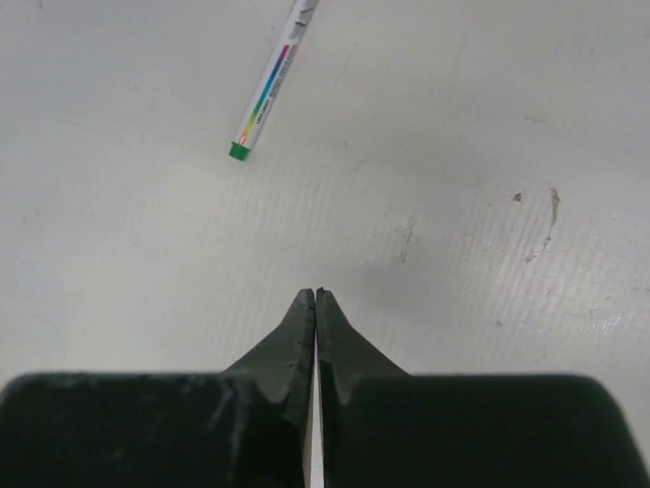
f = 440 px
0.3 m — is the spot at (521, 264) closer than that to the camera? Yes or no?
yes
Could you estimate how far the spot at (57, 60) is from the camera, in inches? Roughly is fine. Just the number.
11
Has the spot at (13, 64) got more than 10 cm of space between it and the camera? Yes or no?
yes
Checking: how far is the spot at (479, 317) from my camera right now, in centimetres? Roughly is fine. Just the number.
21
